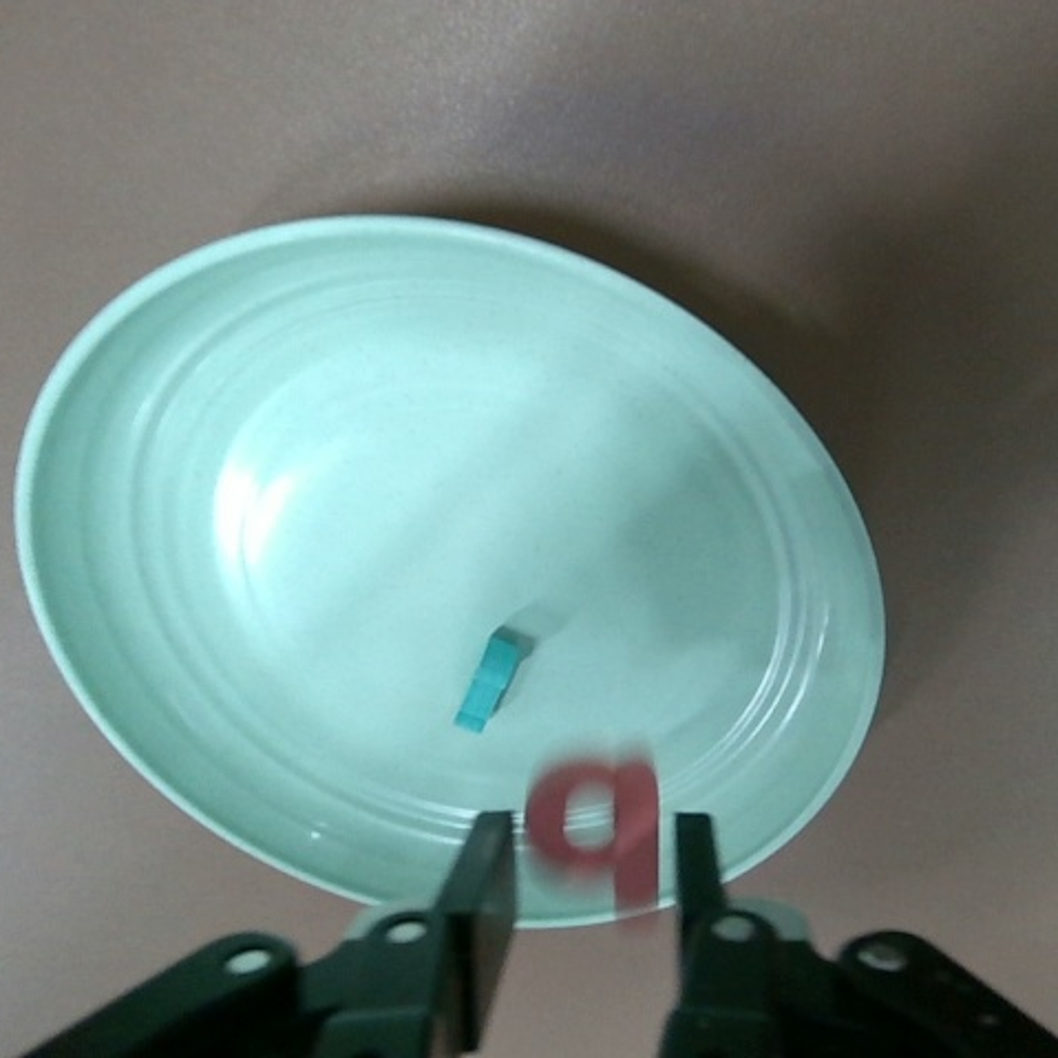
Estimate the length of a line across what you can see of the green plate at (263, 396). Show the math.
Real size: about 18.7 cm
Edges: (16, 503), (883, 635)
Size in the image = sqrt((883 - 16)^2 + (635 - 503)^2) = 877 px
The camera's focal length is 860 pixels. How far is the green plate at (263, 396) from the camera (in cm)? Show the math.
Distance from the camera = focal length * real size / size in the image = 860 * 18.7 / 877 = 18.3 cm
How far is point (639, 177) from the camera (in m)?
0.168
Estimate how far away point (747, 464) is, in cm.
18.2
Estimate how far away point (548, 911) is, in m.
0.241
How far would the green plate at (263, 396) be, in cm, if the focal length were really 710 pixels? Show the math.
Distance from the camera = focal length * real size / size in the image = 710 * 18.7 / 877 = 15.1 cm
